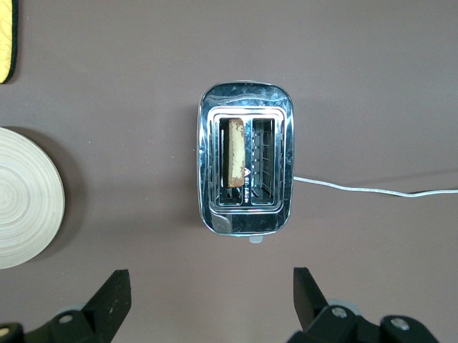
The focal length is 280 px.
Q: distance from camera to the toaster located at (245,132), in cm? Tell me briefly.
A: From where the picture was taken, the toaster located at (245,132) is about 44.2 centimeters away.
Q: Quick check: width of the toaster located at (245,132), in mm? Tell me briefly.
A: In reality, the toaster located at (245,132) is 155 millimeters wide.
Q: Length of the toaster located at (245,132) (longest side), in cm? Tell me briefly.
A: The longest measurement of the toaster located at (245,132) is around 25.0 centimeters.
